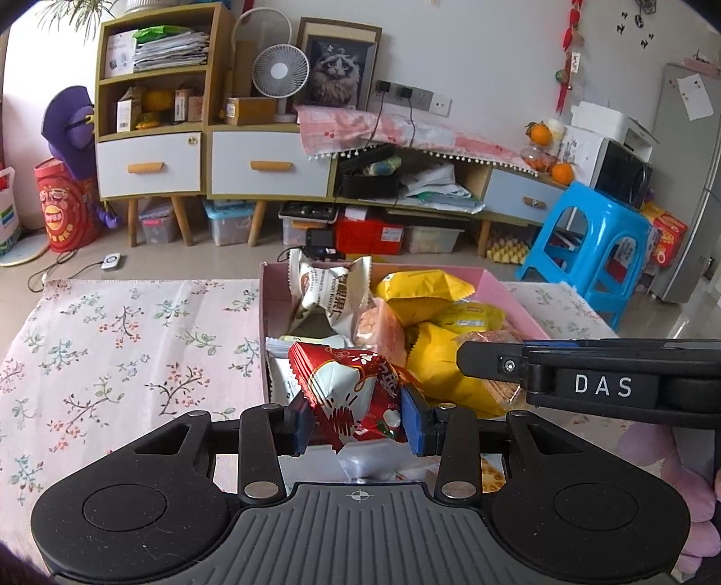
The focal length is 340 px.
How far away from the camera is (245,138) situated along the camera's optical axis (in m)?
0.839

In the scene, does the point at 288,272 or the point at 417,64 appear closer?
the point at 288,272

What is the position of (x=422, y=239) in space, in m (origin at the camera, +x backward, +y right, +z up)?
(-1.207, 0.224, 0.261)

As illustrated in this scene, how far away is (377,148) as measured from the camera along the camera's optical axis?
3.099 ft

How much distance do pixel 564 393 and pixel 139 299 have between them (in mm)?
370

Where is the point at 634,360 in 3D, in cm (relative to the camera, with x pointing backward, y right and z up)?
(-7.3, 7.9, -1.4)

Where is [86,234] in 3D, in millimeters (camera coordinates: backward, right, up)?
(-919, -1029, 283)

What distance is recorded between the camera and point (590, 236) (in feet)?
2.938

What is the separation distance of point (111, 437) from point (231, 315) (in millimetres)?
167

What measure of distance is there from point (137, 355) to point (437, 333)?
0.261 metres

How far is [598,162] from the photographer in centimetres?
104.7

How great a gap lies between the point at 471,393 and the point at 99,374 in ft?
1.011

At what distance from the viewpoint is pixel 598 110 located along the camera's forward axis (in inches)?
38.94

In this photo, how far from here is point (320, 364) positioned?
131mm

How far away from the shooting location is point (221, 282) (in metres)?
0.351

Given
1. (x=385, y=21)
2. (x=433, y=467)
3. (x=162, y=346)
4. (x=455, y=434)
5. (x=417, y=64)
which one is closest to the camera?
(x=455, y=434)

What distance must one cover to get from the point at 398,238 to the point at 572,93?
3.822ft

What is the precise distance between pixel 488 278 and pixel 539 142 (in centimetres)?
123.8

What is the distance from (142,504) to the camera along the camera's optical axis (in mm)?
47

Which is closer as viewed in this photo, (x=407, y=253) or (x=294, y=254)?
(x=294, y=254)

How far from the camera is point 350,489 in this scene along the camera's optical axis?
0.197 feet

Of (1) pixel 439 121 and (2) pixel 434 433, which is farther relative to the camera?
(1) pixel 439 121

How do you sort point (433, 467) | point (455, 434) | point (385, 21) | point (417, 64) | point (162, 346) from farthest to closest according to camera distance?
point (417, 64), point (385, 21), point (162, 346), point (433, 467), point (455, 434)
